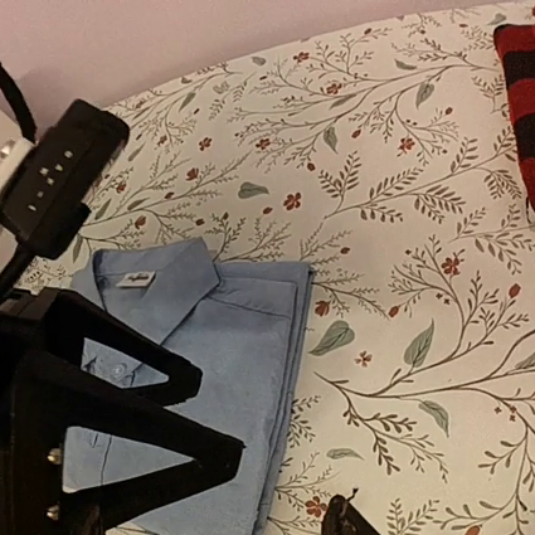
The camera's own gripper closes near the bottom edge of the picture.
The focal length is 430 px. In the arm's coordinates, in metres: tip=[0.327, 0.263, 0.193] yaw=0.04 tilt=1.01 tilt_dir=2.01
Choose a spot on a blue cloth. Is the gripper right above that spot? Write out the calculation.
Blue cloth: pixel (233, 315)
Spot straight below the gripper: (370, 493)
Gap right in the image ≈ -0.077 m
Gap up in the image ≈ 0.132 m
Image right, in the arm's axes = (cos(yaw), sin(yaw)) = (cos(0.04), sin(0.04)) = (0.999, 0.040)
Image up, in the arm's axes = (-sin(yaw), cos(yaw)) = (-0.040, 0.999)
Move = gap right · image right + gap up · image up = -0.077 · (0.999, 0.040) + 0.132 · (-0.040, 0.999) = (-0.082, 0.129) m
Goal = tip + move = (0.327, 0.263) + (-0.082, 0.129) = (0.245, 0.392) m
Distance to move = √((-0.082)² + 0.129²) = 0.153 m
Lined up (within 0.02 m)? 0.153 ≥ 0.02, so no
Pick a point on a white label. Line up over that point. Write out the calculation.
White label: pixel (132, 280)
Spot straight below the gripper: (370, 493)
Gap right in the image ≈ -0.167 m
Gap up in the image ≈ 0.185 m
Image right, in the arm's axes = (cos(yaw), sin(yaw)) = (cos(0.04), sin(0.04)) = (0.999, 0.040)
Image up, in the arm's axes = (-sin(yaw), cos(yaw)) = (-0.040, 0.999)
Move = gap right · image right + gap up · image up = -0.167 · (0.999, 0.040) + 0.185 · (-0.040, 0.999) = (-0.174, 0.178) m
Goal = tip + move = (0.327, 0.263) + (-0.174, 0.178) = (0.153, 0.441) m
Distance to move = √((-0.174)² + 0.178²) = 0.249 m
Lined up before the move (within 0.02 m)? 0.249 ≥ 0.02, so no
